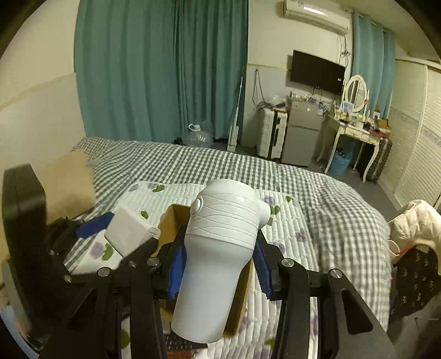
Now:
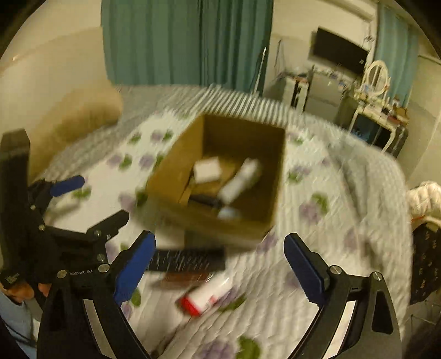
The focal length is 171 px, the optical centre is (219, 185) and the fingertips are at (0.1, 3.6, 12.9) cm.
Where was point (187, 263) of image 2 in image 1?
[175, 345]
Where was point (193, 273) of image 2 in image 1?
[181, 352]
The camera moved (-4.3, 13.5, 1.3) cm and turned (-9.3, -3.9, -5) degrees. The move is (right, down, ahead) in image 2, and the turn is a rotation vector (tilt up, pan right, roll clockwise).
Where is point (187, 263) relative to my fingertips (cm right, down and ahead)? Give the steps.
Match in image 1: (175, 345)
Lens distortion: too large to triangulate
Depth ≈ 25.0 cm
Right of the camera ≈ -5.2 cm
Down from the camera ≈ 12.4 cm
Offset = (right, down, depth) − fingertips = (-5.2, 12.4, 25.0) − (0.1, 3.6, 12.9) = (-5.3, 8.8, 12.1) cm
Between the fingers? no
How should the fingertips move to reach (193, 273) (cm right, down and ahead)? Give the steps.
Match in image 1: (181, 352)
Lens distortion: too large to triangulate
Depth ≈ 23.9 cm
Right of the camera ≈ -4.1 cm
Down from the camera ≈ 13.8 cm
Offset = (right, down, depth) − fingertips = (-4.1, 13.8, 23.9) − (0.1, 3.6, 12.9) = (-4.2, 10.2, 11.0) cm
Between the fingers? no
